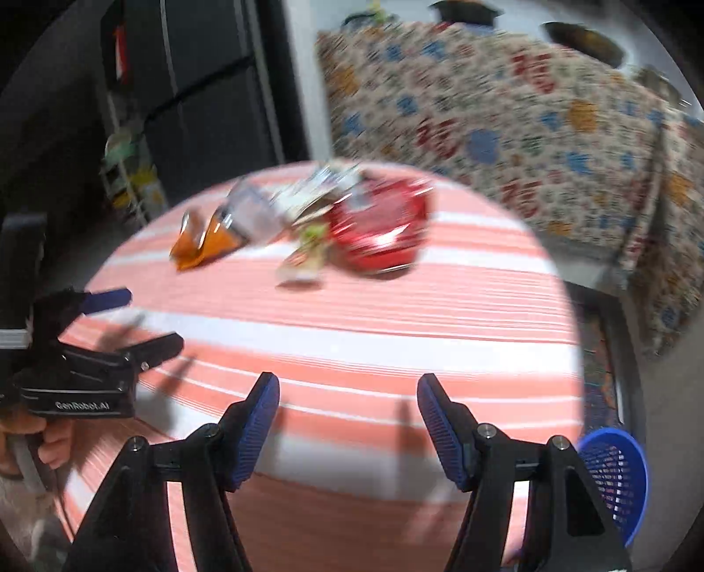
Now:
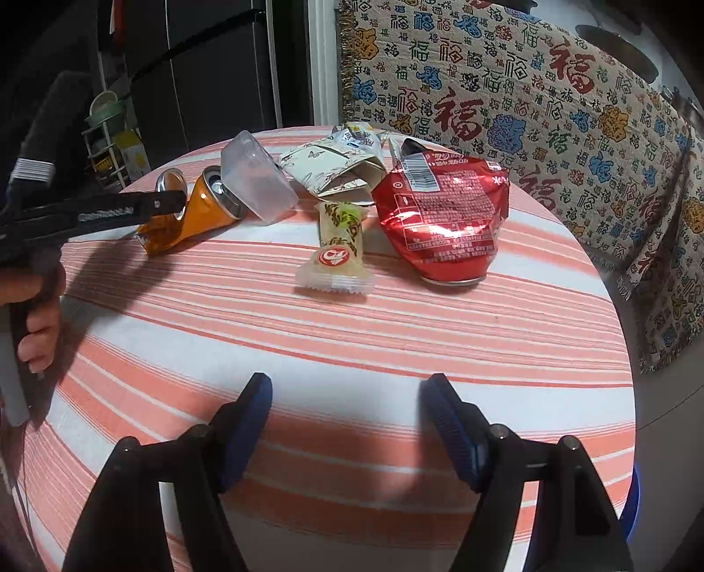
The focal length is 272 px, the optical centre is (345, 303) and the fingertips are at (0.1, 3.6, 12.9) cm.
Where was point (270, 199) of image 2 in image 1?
[263, 228]
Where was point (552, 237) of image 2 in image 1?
[493, 230]
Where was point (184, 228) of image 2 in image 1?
[203, 251]
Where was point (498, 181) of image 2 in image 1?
[420, 192]
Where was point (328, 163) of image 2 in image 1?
[302, 199]
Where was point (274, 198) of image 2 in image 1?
[266, 227]
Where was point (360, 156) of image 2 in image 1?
[323, 191]
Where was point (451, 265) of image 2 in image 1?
[376, 257]
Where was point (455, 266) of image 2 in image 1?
[379, 258]
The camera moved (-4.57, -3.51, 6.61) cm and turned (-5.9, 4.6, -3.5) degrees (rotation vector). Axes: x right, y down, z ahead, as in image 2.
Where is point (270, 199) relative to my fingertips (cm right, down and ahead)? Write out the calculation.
Same point in image 1: (263, 228)
Lens distortion: small
With the camera's turn undone = (263, 228) rotated by (5.9, -4.6, 3.5) degrees = (241, 188)
Shift in x = 241 - 270 = -29 px
Pixels from centre = 241 - 345 = -104 px
Depth = (focal length · move right - pixels from centre · move ahead) / shift = (272 · (-4.57) - (-104) · 6.61) / (-29) = (-1243.04 - (-687.44)) / (-29) = -555.6 / (-29) = 19.2 cm
Right of the camera ≈ -5.7 cm
Down from the camera ≈ -8.0 cm
Offset = (right, down, depth) - fingertips = (-5.7, -8.0, 19.2) - (0.1, 3.6, 12.9) = (-5.8, -11.6, 6.3) cm
Between the fingers? no
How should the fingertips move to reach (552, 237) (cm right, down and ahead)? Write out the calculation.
Same point in image 1: (493, 230)
Lens distortion: too large to triangulate
Estimated depth ≈ 20.5 cm
Right of the camera ≈ 20.4 cm
Down from the camera ≈ -6.6 cm
Offset = (right, down, depth) - fingertips = (20.4, -6.6, 20.5) - (0.1, 3.6, 12.9) = (20.3, -10.2, 7.6) cm
Between the fingers? no
